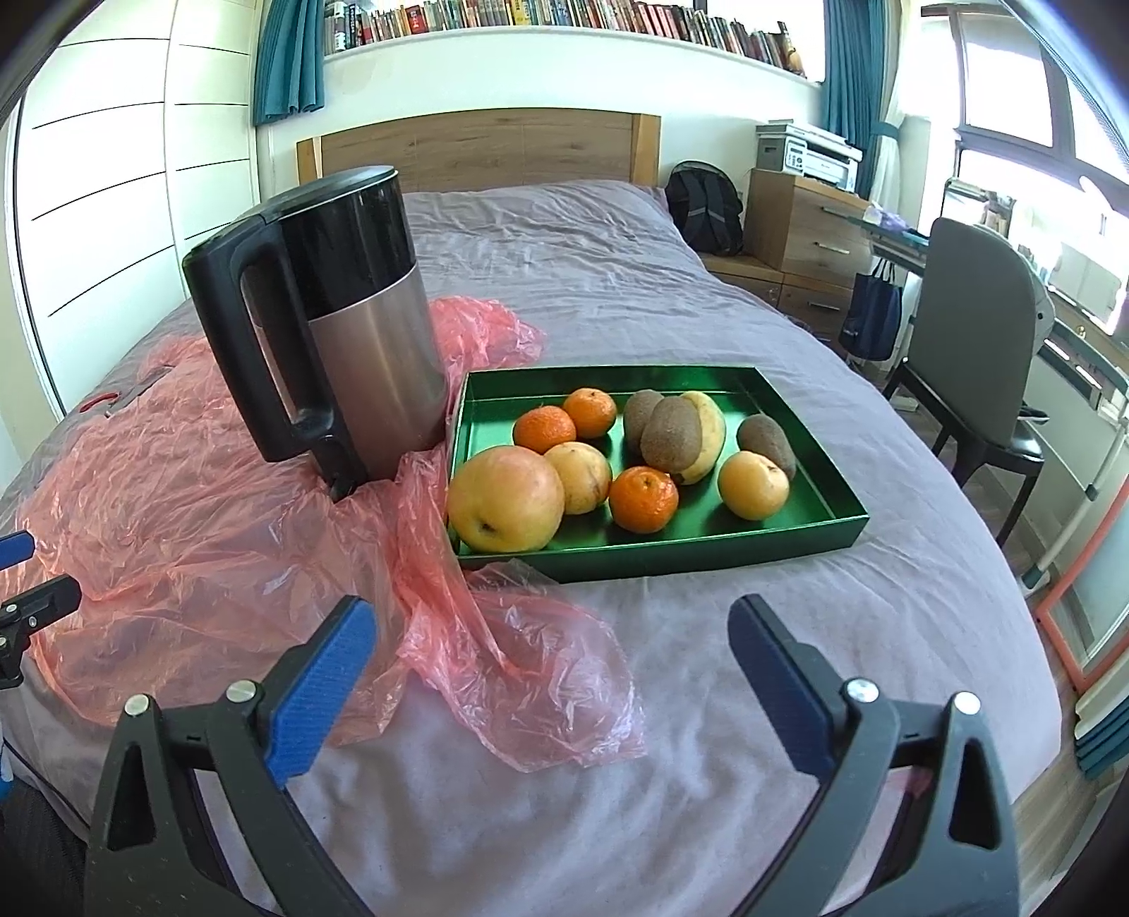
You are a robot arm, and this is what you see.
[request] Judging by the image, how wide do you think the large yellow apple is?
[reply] 7.0 centimetres
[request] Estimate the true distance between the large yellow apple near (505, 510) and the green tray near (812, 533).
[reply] 20.6 centimetres
